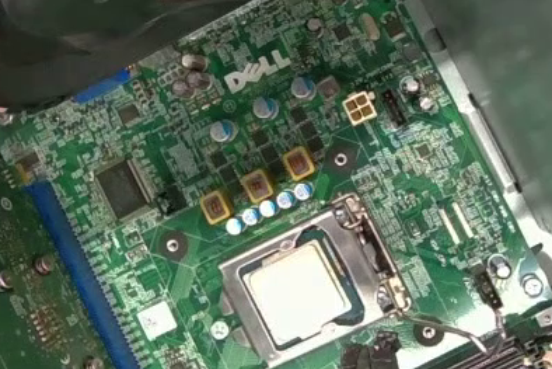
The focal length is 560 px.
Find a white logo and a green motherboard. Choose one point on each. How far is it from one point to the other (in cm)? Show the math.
White logo: pixel (237, 80), depth ≈ 22.0 cm
Green motherboard: pixel (301, 115), depth ≈ 21.8 cm
Gap across the image ≈ 2.9 cm
Depth gap = 22.0 − 21.8 = 0.2 cm
Distance = √(gap across the image² + depth gap²) = √(2.9² + 0.2²) = 2.9 cm
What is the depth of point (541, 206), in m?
0.204
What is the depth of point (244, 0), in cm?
16.9
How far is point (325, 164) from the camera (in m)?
0.218
